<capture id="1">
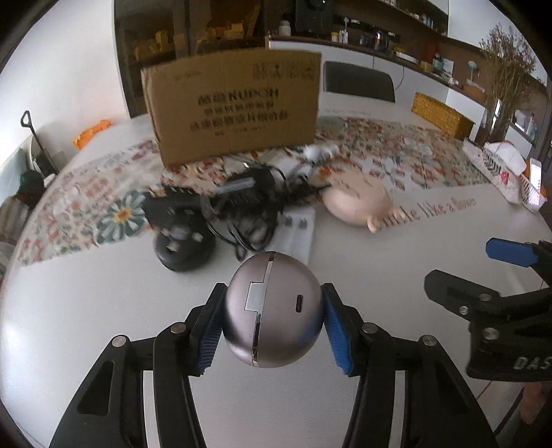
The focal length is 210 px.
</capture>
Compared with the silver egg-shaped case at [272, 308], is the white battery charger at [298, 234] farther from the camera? yes
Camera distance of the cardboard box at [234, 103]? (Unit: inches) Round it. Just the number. 9
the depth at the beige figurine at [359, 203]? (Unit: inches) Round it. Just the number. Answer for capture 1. 7
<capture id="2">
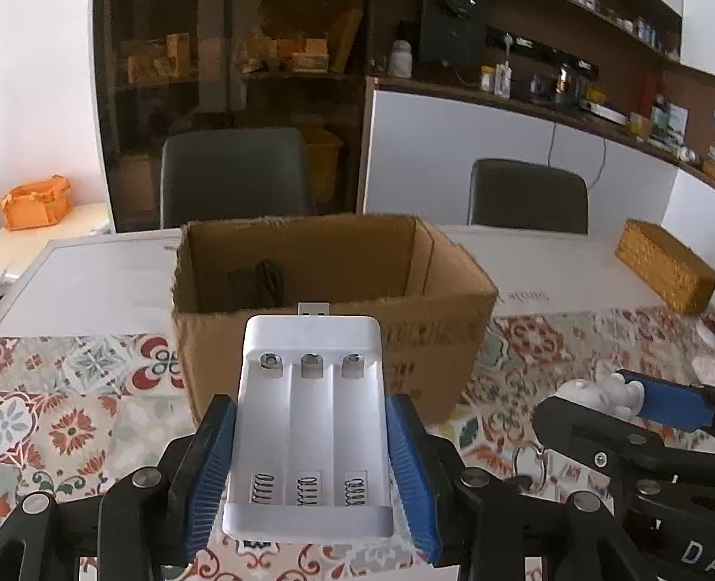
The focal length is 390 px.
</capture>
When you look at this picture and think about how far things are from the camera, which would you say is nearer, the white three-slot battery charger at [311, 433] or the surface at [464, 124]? white three-slot battery charger at [311, 433]
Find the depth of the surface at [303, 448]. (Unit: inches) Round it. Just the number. 4
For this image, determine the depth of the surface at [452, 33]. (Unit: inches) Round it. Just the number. 49
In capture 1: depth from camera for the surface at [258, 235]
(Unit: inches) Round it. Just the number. 7
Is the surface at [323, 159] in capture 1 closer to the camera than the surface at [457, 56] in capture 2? yes
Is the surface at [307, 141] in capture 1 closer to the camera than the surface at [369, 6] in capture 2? yes
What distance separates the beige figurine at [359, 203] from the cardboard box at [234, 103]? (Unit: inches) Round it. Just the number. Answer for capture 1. 8
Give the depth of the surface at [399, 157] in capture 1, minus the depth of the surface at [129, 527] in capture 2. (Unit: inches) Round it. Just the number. 10
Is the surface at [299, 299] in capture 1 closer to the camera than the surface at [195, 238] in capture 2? yes
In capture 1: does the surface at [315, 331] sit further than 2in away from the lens yes
